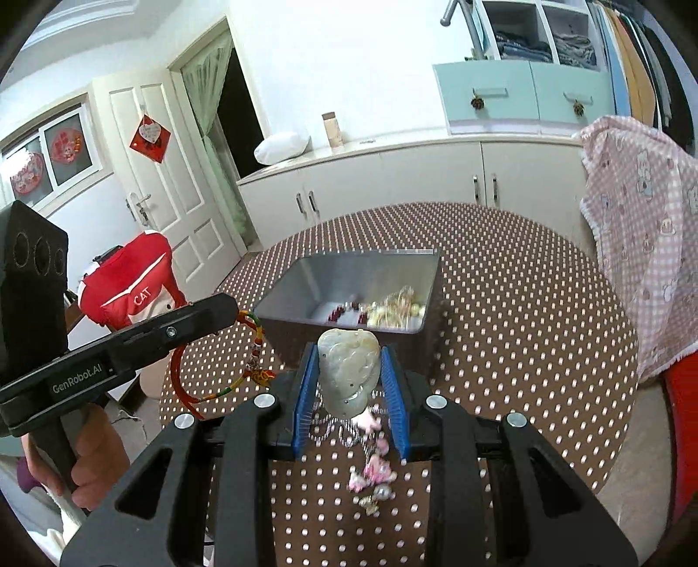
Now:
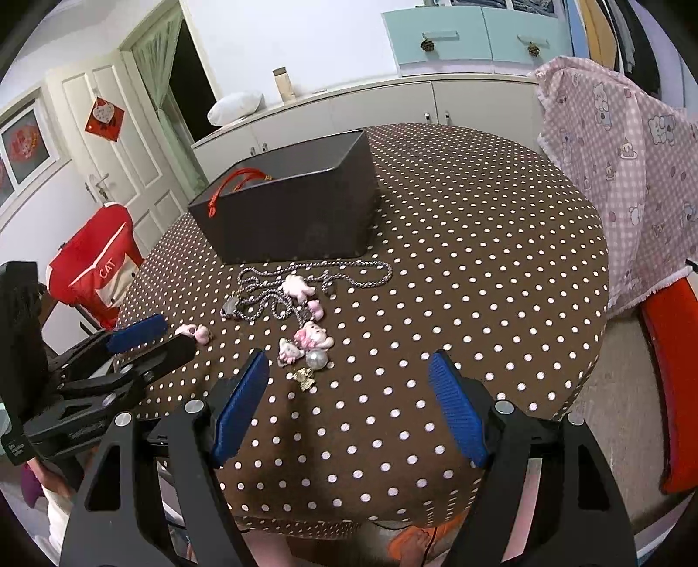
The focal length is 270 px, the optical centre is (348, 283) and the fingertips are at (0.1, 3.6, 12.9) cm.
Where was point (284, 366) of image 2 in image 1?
[352, 492]
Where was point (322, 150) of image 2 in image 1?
[404, 267]
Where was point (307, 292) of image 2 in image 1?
[374, 426]
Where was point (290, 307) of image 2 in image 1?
[357, 436]
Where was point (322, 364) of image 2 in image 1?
[386, 496]
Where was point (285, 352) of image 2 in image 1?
[355, 483]
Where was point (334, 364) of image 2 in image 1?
[395, 495]
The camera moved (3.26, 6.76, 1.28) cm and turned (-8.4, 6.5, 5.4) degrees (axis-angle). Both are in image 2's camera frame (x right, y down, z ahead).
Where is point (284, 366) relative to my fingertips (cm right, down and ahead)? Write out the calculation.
Match in image 1: (352, 492)
Lens distortion: too large to triangulate
Estimated depth ≈ 14.2 cm
Right of the camera ≈ -3.6 cm
Down from the camera ≈ 4.6 cm
Offset = (right, down, depth) - fingertips = (-3.6, 4.6, 14.2) - (0.1, 3.6, 12.9) = (-3.7, 1.0, 1.3) cm
Between the fingers? maybe
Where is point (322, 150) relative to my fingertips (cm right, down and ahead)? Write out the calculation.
Match in image 1: (404, 267)
Lens distortion: too large to triangulate
Estimated depth ≈ 22.5 cm
Right of the camera ≈ -2.4 cm
Down from the camera ≈ -12.2 cm
Offset = (right, down, depth) - fingertips = (-2.4, -12.2, 22.5) - (0.1, 3.6, 12.9) = (-2.5, -15.8, 9.6) cm
Between the fingers? no
